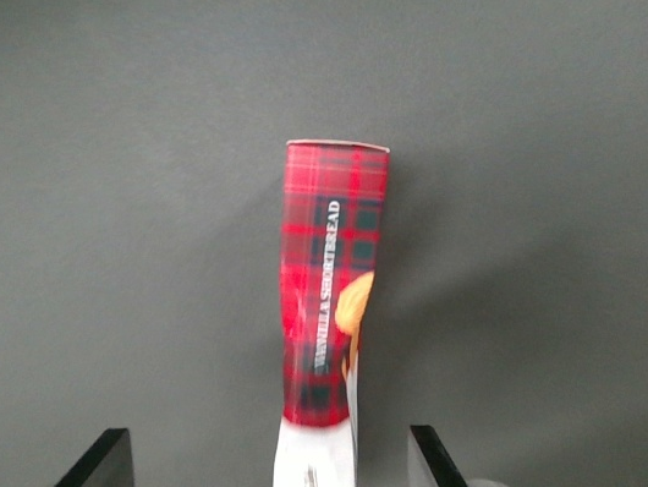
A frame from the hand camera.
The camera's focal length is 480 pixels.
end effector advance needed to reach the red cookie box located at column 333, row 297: 1.5 in.
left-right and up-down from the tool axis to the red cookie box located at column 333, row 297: Right: 1.0 in; up: 1.5 in.
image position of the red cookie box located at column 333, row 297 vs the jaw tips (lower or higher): Higher.
